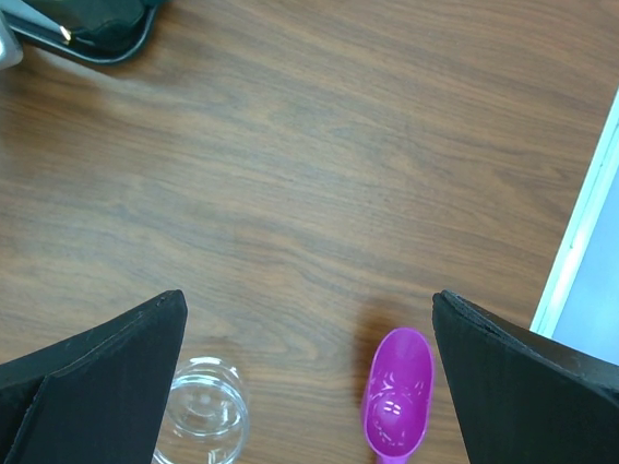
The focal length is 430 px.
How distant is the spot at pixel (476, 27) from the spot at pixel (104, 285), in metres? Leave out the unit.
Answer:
0.404
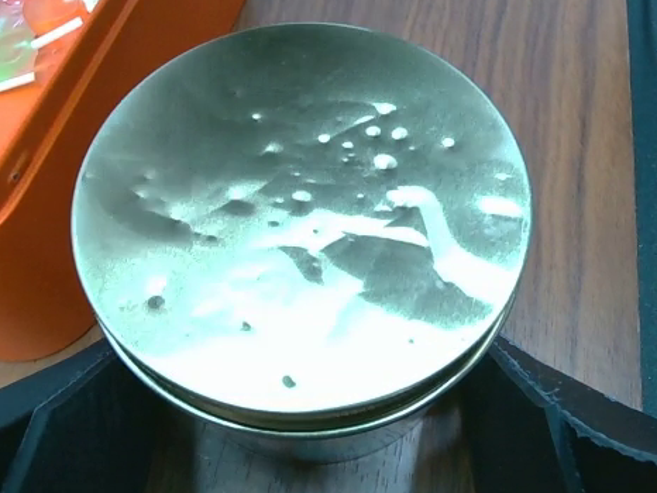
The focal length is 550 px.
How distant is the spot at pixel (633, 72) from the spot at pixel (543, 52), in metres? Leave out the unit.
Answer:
0.044
